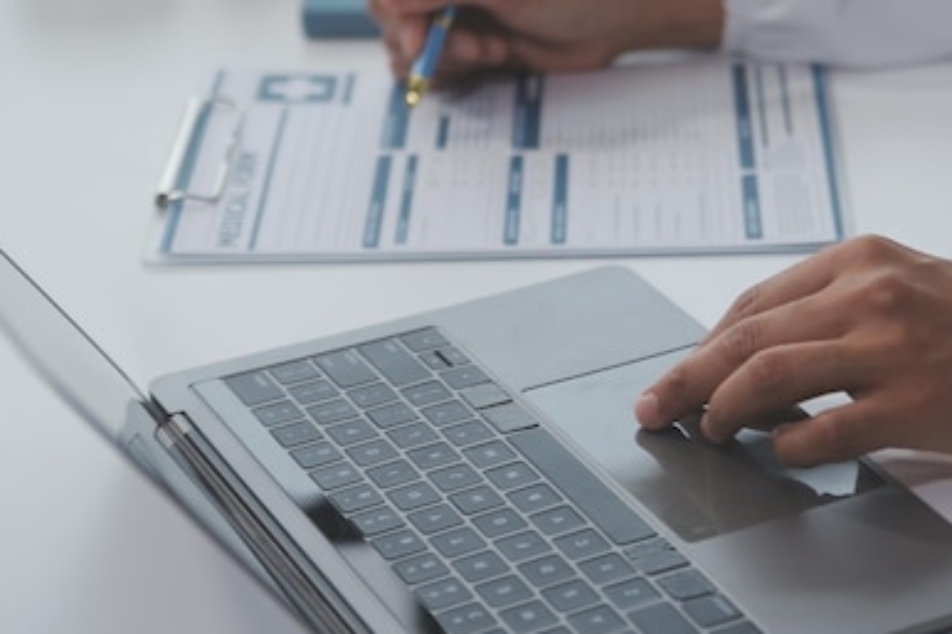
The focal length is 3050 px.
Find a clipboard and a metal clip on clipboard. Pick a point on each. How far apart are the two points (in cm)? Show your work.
Clipboard: pixel (501, 164), depth ≈ 139.0 cm
Metal clip on clipboard: pixel (191, 154), depth ≈ 139.2 cm
Offset across the image ≈ 14.2 cm
Depth offset = 139.2 - 139.0 = 0.2 cm
Distance = √(offset across the image² + depth offset²) = √(14.2² + 0.2²) = 14.2 cm
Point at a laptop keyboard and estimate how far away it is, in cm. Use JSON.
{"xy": [494, 521], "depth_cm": 111.5}
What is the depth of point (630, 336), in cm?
123.8
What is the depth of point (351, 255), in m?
1.308
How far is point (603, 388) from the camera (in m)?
1.197
